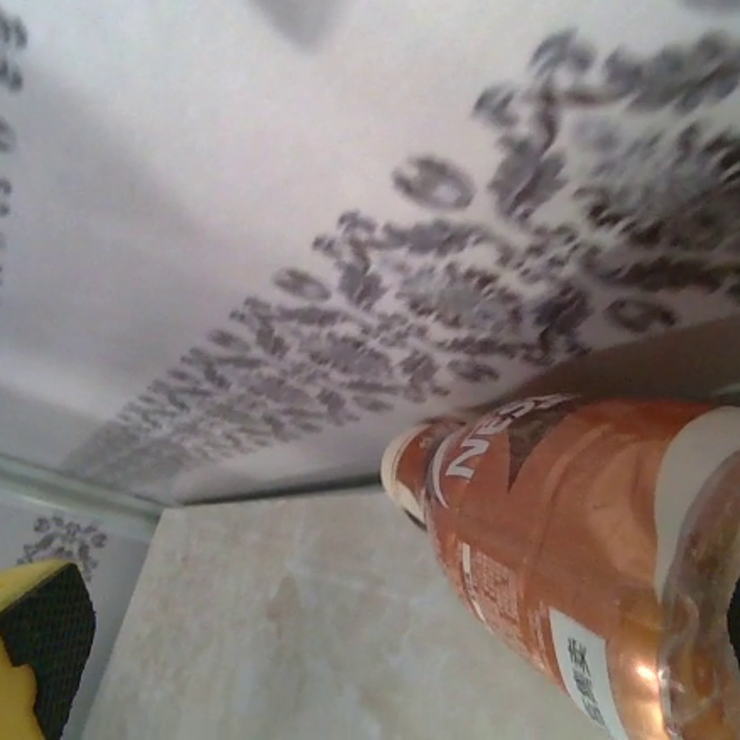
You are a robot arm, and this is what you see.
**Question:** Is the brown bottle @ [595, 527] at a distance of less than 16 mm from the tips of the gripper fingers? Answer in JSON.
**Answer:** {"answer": false}

